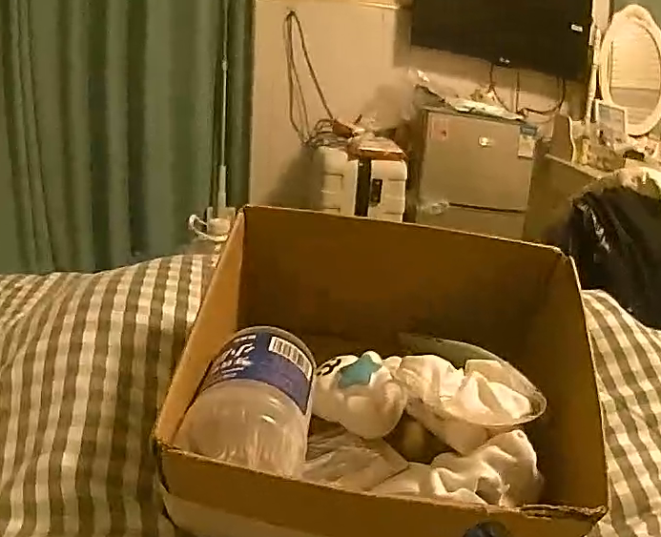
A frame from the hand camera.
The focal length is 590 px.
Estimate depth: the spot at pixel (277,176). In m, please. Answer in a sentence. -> Seen from the camera, the spot at pixel (277,176) lies at a depth of 2.15 m.
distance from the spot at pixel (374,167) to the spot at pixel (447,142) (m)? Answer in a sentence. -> A straight line from the spot at pixel (374,167) to the spot at pixel (447,142) would be 0.26 m long.
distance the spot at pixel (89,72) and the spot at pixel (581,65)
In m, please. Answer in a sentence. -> The vector from the spot at pixel (89,72) to the spot at pixel (581,65) has a length of 1.84 m.
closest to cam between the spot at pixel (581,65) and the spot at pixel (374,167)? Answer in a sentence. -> Looking at the spot at pixel (581,65) and the spot at pixel (374,167), the camera sits closer to the spot at pixel (374,167).
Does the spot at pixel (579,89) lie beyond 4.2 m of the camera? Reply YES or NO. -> NO
